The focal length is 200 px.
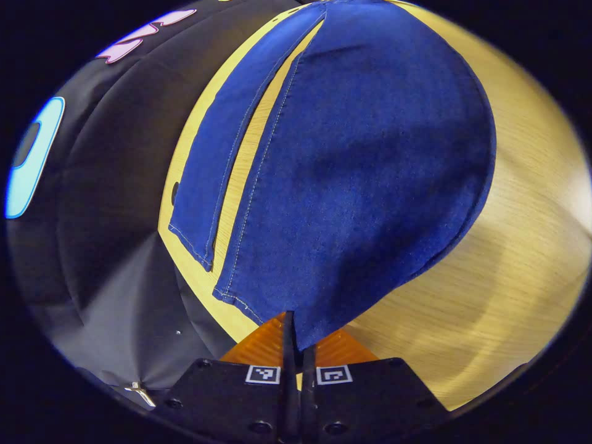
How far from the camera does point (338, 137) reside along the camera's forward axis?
12.9 cm

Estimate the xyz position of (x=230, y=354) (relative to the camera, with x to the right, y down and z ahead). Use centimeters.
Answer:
(-3.3, 7.3, 7.2)

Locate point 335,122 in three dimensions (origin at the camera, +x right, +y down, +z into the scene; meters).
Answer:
(0.030, -0.086, 0.131)

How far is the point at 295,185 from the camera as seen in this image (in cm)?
15.1

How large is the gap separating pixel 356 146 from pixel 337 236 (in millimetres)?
70

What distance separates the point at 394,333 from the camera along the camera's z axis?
95mm

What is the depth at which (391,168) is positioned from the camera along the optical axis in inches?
4.05

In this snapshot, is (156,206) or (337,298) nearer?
(337,298)

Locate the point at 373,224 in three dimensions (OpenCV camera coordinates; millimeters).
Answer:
(45, 1, 109)

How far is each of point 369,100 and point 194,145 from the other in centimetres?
32.9

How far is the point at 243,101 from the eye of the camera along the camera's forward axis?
22.9cm

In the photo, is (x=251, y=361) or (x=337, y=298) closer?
(x=251, y=361)

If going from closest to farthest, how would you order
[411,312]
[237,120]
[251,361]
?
[251,361] → [411,312] → [237,120]

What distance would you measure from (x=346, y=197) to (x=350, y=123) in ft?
0.206

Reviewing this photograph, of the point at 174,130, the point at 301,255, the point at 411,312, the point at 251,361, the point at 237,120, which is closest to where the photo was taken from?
the point at 251,361

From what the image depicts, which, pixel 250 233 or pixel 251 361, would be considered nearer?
pixel 251 361

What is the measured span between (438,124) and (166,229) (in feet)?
1.721

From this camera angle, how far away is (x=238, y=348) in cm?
7.9

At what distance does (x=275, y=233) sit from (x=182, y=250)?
0.254 metres

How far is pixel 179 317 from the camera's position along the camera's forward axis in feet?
1.307

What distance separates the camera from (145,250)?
0.422 m

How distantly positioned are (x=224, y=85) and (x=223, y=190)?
29.5 centimetres

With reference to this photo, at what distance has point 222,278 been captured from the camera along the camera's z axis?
0.670 ft
